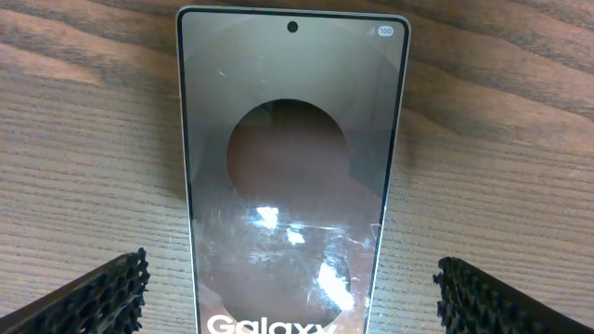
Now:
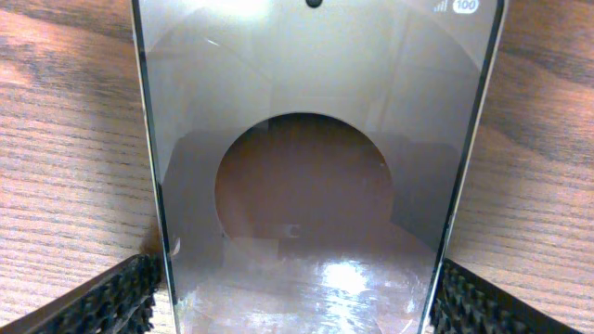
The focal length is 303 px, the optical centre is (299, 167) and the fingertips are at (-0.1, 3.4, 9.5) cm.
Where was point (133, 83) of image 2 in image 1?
[171, 82]
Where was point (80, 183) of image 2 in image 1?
[126, 154]
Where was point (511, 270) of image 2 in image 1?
[441, 219]
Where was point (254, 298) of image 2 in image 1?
[254, 239]
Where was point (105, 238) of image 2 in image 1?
[141, 198]
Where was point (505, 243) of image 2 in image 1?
[435, 198]
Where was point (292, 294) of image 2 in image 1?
[281, 234]
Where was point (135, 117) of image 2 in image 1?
[171, 106]
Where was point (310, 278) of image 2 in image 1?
[294, 221]
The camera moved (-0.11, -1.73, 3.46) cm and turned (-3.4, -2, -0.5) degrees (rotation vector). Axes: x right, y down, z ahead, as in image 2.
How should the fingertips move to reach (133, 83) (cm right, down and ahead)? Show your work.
Match in image 1: (171, 82)
Lens distortion: small
Without the rotation = (171, 82) rotated by (3.4, 2, 0.5) degrees = (182, 63)
Shift in x = 182 - 133 = 49 px
Pixels from centre = 182 - 299 = -117 px
Depth = (focal length · move right - pixels from centre · move ahead) / shift = (303 · (-0.11) - (-117) · 3.46) / 49 = (-33.33 - (-404.82)) / 49 = 371.49 / 49 = 7.6 cm
Right of the camera = (x - centre x) · depth / focal length = (133 - 299) · 7.6 / 303 = -4.2 cm
Down from the camera = (y - centre y) · depth / focal length = (83 - 167) · 7.6 / 303 = -2.1 cm
From the fingertips = (right, down, depth) - fingertips = (-4.2, -2.1, 7.6) - (-0.1, 3.4, 9.5) = (-4.1, -5.5, -1.9) cm
Between the fingers? no
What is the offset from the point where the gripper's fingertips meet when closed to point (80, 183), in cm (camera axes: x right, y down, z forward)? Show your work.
Match in image 1: (126, 154)
Lens distortion: small
Without the rotation = (126, 154) rotated by (3.4, 2, 0.5) degrees = (139, 135)
Shift in x = 139 - 80 = 59 px
Pixels from centre = 139 - 299 = -160 px
Depth = (focal length · move right - pixels from centre · move ahead) / shift = (303 · (-0.11) - (-160) · 3.46) / 59 = (-33.33 - (-553.6)) / 59 = 520.27 / 59 = 8.8 cm
Right of the camera = (x - centre x) · depth / focal length = (80 - 299) · 8.8 / 303 = -6.4 cm
Down from the camera = (y - centre y) · depth / focal length = (183 - 167) · 8.8 / 303 = 0.5 cm
From the fingertips = (right, down, depth) - fingertips = (-6.4, 0.5, 8.8) - (-0.1, 3.4, 9.5) = (-6.3, -2.9, -0.7) cm
Between the fingers? no
